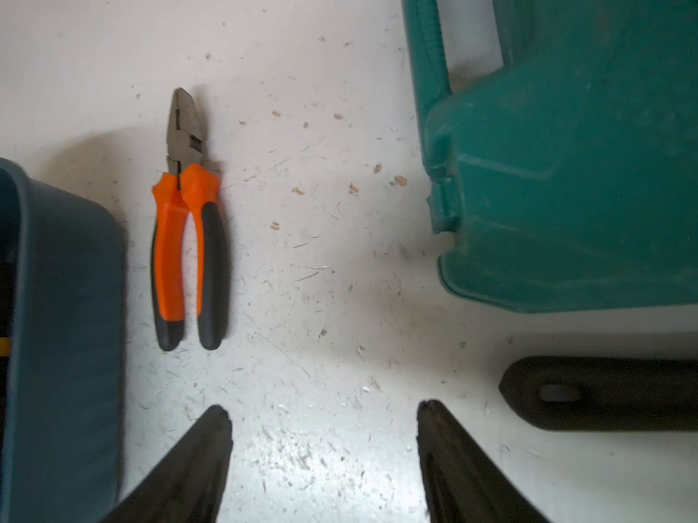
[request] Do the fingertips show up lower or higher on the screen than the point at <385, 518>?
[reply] higher
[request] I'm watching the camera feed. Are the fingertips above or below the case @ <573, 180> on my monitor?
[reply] below
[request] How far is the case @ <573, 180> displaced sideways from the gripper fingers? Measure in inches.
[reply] right by 2.8 in
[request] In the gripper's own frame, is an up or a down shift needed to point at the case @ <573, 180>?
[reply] up
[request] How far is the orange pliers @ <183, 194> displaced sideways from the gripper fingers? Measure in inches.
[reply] left by 3.5 in
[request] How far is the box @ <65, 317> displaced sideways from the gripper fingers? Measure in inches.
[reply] left by 6.2 in
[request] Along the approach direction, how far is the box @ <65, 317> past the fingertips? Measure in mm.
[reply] 78 mm
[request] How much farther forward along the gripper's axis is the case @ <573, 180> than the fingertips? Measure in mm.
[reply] 27 mm
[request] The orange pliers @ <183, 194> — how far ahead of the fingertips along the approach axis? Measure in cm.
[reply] 11.7 cm
